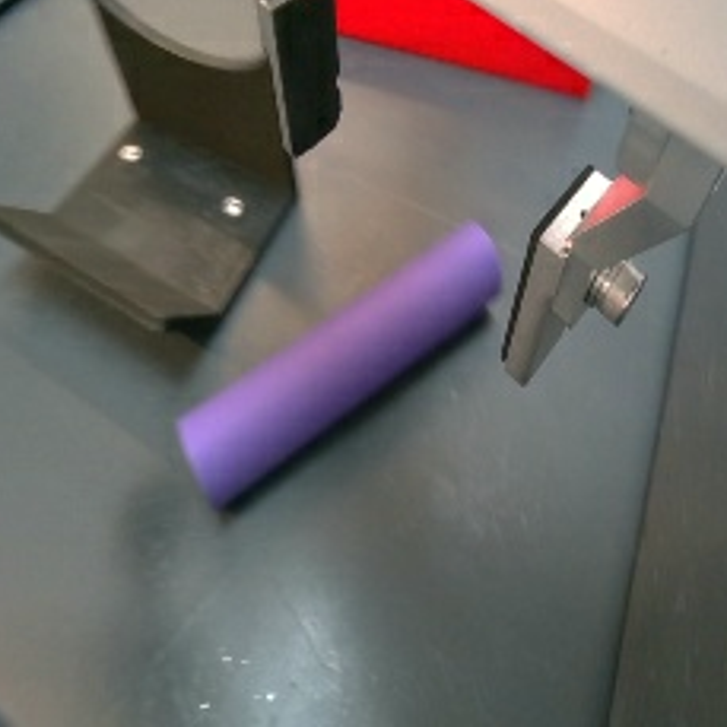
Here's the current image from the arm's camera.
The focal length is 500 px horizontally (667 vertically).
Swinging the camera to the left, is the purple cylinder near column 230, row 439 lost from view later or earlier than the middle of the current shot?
later

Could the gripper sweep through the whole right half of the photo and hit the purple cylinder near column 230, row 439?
no

